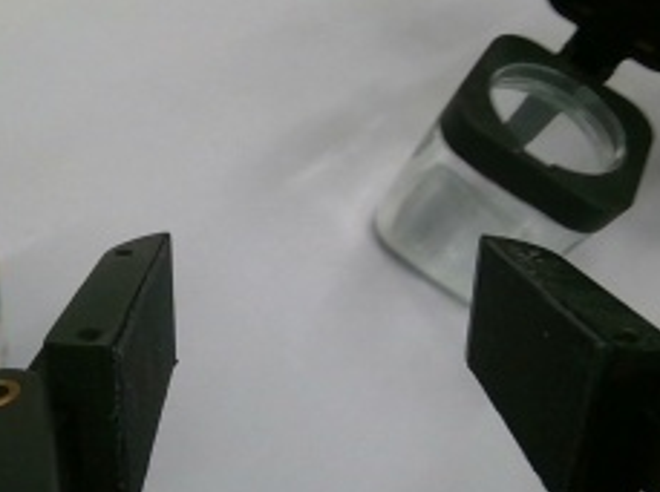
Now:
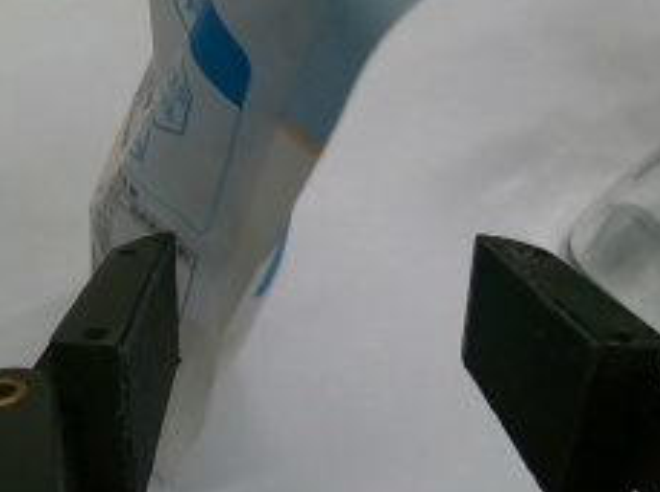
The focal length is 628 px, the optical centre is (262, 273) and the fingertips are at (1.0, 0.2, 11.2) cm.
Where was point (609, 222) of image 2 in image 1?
[418, 192]
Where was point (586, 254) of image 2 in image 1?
[391, 230]
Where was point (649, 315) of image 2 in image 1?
[458, 282]
